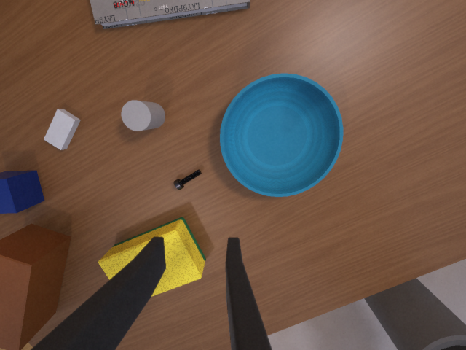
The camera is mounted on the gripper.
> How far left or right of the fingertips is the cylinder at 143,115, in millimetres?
57 mm to the left.
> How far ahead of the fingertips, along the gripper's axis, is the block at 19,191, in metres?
0.092 m.
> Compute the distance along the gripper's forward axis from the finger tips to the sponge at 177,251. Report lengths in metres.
0.085 m.
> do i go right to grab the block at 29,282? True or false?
False.
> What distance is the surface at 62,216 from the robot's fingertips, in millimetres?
218 mm.
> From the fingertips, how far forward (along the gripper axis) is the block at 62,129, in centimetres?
10.6 cm.
